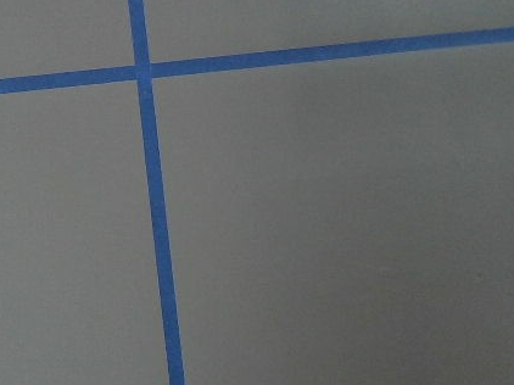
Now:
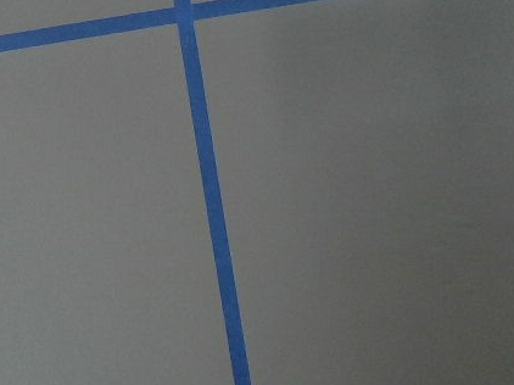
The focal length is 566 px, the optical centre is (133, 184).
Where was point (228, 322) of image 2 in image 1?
[170, 358]
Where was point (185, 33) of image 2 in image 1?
[143, 88]
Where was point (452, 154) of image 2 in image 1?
[381, 211]
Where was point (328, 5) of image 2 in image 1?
[273, 71]
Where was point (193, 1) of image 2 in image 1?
[151, 61]
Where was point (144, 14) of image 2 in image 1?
[107, 70]
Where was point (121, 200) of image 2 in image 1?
[76, 238]
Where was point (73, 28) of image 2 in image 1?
[42, 79]
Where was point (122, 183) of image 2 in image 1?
[78, 222]
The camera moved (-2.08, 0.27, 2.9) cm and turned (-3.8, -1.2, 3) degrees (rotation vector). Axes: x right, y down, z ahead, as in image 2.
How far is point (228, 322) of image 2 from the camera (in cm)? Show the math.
In image 1: (170, 358)
Lens distortion: small
With the camera's turn undone = (170, 358) rotated by (3.8, 1.2, -3) degrees = (189, 316)
Disparity in x = 189 − 228 = -39 px
Pixels from centre = 189 − 133 = 56 px
Depth = (focal length × move right − pixels from centre × move ahead) ÷ disparity = (566 × (-2.08) − 56 × 2.9) ÷ (-39) = (-1177.28 − 162.4) ÷ (-39) = -1339.68 ÷ (-39) = 34.4 cm
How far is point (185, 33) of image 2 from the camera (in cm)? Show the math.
In image 1: (143, 88)
Lens distortion: small
With the camera's turn undone = (143, 88) rotated by (3.8, 1.2, -3) degrees = (149, 48)
Disparity in x = 149 − 185 = -36 px
Pixels from centre = 149 − 133 = 16 px
Depth = (focal length × move right − pixels from centre × move ahead) ÷ disparity = (566 × (-2.08) − 16 × 2.9) ÷ (-36) = (-1177.28 − 46.4) ÷ (-36) = -1223.68 ÷ (-36) = 34.0 cm
